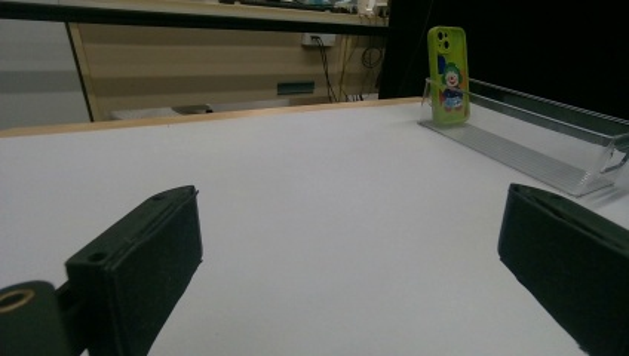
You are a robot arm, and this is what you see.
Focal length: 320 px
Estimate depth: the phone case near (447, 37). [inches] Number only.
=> 20
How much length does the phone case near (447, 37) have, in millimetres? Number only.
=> 156
